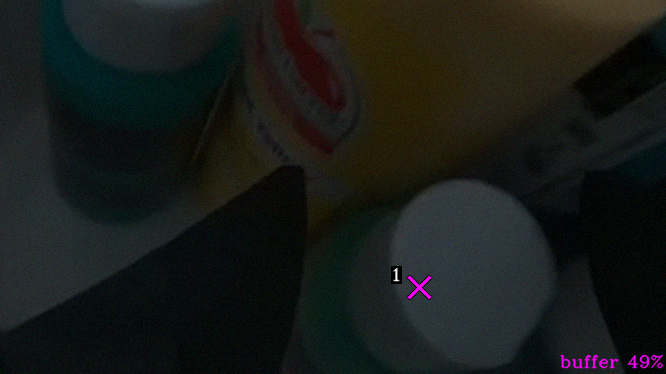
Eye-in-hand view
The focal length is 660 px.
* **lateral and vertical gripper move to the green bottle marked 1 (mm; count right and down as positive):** [-7, 1]
